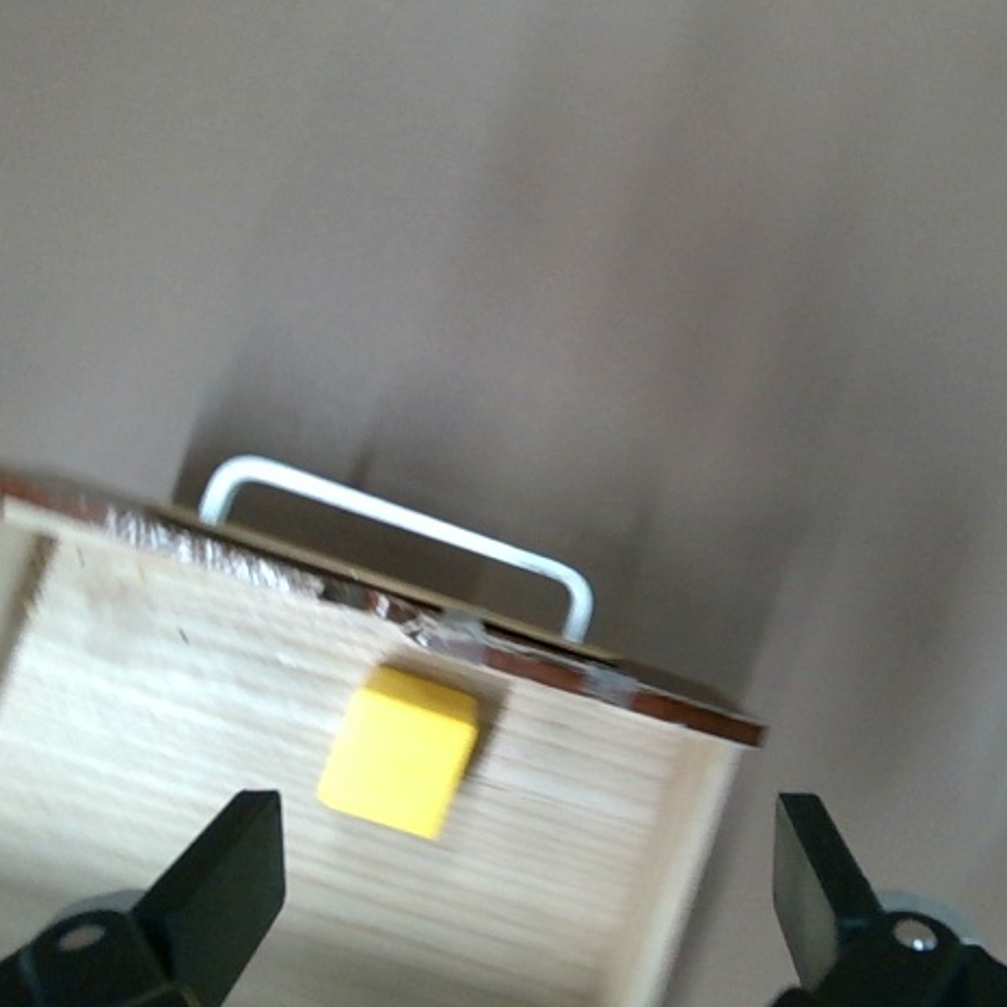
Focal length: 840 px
To tow the yellow block at 407,737 farther from the handle, which way should the robot drag it, left or right?

left

If a zoomed-in crop is centered on the handle and I want it on the yellow block at 407,737 instead, which way do I slide the crop, left or right?

left

